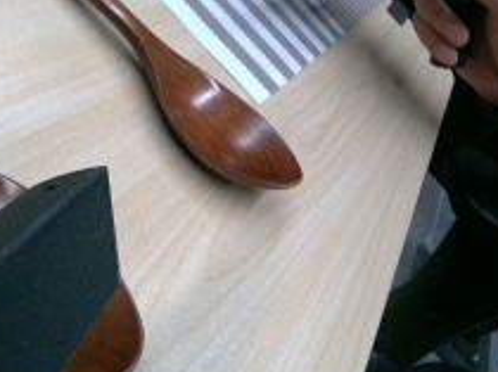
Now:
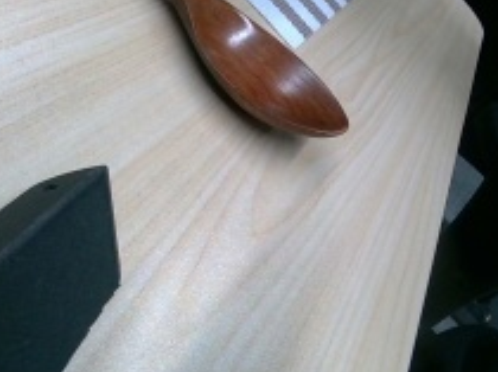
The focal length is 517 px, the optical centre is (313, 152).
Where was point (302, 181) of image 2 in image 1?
[258, 230]
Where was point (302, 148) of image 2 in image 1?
[259, 199]
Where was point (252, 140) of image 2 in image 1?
[212, 193]
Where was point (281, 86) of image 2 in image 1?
[241, 141]
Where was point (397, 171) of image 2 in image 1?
[354, 218]
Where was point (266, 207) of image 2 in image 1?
[222, 254]
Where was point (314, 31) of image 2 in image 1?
[280, 87]
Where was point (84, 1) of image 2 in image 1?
[61, 67]
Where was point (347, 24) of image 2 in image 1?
[313, 79]
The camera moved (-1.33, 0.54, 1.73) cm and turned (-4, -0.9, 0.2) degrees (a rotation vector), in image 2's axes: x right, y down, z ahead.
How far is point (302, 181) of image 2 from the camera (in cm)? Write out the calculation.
In image 1: (258, 230)
Lens distortion: small
Corrected for the turn = (258, 230) rotated by (4, 0.9, -0.2) degrees = (267, 193)
Parallax in x = 267 - 302 = -35 px
Pixels from centre = 267 - 313 = -46 px
Depth = (focal length × move right - pixels from centre × move ahead) / parallax = (517 × (-1.33) - (-46) × 1.73) / (-35) = (-687.61 - (-79.58)) / (-35) = -608.03 / (-35) = 17.4 cm
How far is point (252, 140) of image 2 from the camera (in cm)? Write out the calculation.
In image 1: (212, 193)
Lens distortion: small
Corrected for the turn = (212, 193) rotated by (4, 0.9, -0.2) degrees = (221, 157)
Parallax in x = 221 - 252 = -31 px
Pixels from centre = 221 - 313 = -92 px
Depth = (focal length × move right - pixels from centre × move ahead) / parallax = (517 × (-1.33) - (-92) × 1.73) / (-31) = (-687.61 - (-159.16)) / (-31) = -528.45 / (-31) = 17.0 cm
